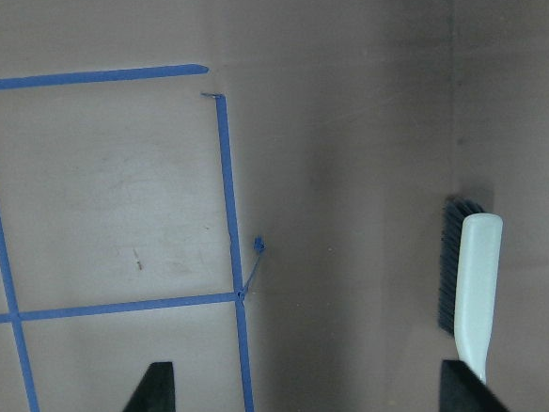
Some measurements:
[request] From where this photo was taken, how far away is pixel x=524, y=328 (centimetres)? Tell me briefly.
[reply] Close to 49.5 cm.
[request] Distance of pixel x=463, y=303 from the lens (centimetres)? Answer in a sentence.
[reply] I'd estimate 43.0 cm.
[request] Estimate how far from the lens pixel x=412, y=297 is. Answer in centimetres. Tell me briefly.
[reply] 48.3 cm.
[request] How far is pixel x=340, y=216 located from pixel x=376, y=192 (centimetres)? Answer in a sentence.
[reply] I get 4.6 cm.
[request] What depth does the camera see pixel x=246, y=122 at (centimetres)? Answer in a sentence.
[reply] It's roughly 44.5 cm from the lens.
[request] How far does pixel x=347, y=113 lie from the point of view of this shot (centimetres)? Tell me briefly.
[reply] Approximately 44.7 cm.
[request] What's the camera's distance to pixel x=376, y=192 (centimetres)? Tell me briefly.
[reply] Looks like 46.2 cm.
